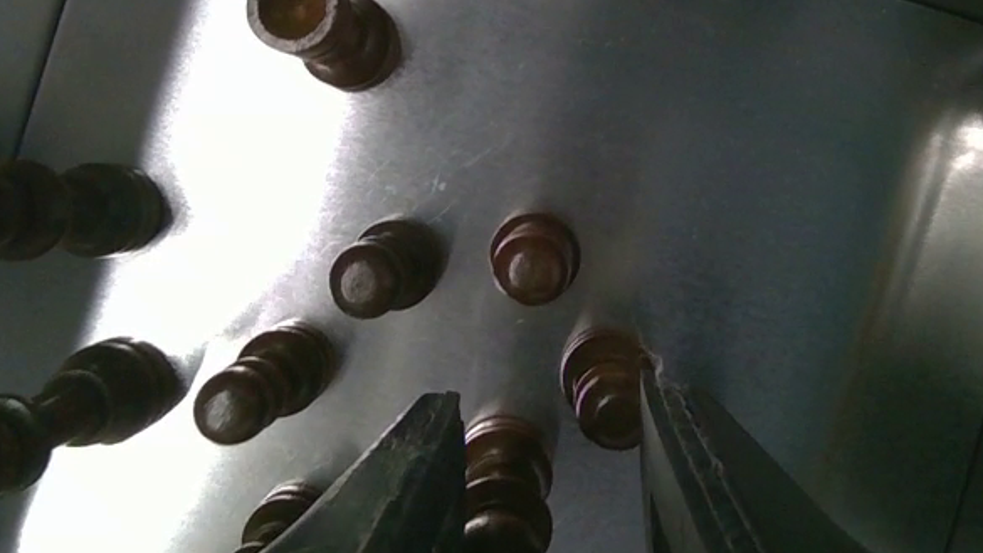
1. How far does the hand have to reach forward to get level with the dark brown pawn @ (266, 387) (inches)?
roughly 0.4 in
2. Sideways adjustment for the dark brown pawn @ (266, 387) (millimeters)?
left by 46 mm
